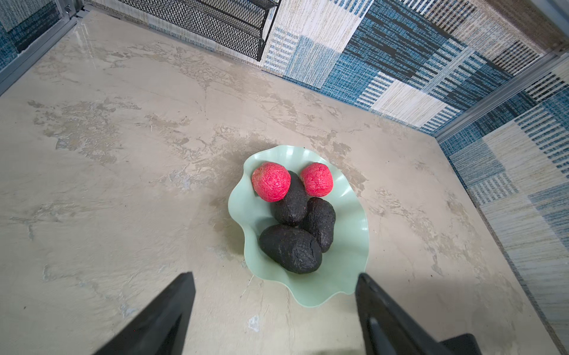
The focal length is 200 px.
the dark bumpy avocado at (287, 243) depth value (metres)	0.27
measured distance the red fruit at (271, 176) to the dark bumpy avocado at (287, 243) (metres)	0.09
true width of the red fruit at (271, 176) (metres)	0.05
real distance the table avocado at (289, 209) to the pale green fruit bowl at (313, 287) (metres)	0.10
